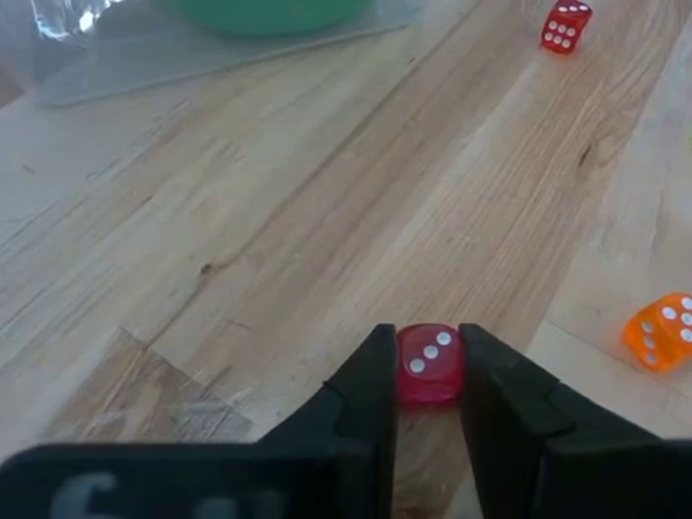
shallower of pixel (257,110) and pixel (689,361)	pixel (689,361)
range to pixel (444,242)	12.7 centimetres
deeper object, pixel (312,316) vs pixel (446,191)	pixel (446,191)
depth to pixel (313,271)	12.3 centimetres
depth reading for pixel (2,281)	12.3 centimetres
